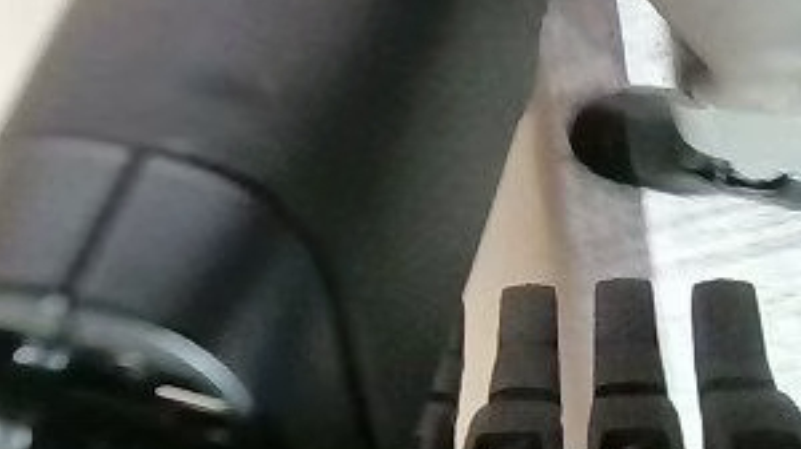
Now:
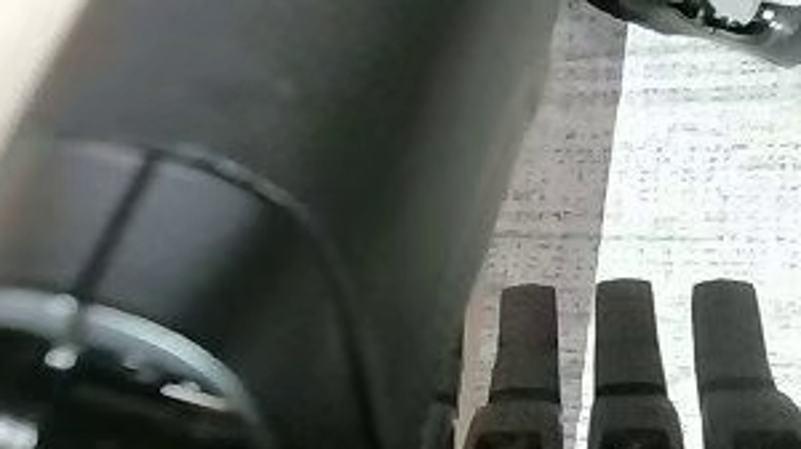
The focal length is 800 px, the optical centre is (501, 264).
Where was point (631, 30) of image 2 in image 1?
[648, 205]
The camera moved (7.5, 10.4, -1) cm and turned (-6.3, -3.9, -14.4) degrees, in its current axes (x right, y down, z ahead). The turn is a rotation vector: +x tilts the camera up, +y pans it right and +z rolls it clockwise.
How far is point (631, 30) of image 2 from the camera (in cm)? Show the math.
In image 1: (648, 205)
Lens distortion: small
Without the rotation = (648, 205) rotated by (6.3, 3.9, 14.4) degrees = (728, 161)
Shift in y = 161 - 30 = 131 px
Pixels from centre = 161 - 264 = -103 px
Depth = (focal length × move down - pixels from centre × move ahead) / shift = (800 × 10.4 - (-103) × (-1)) / 131 = (8320 - 103) / 131 = 8217 / 131 = 62.7 cm
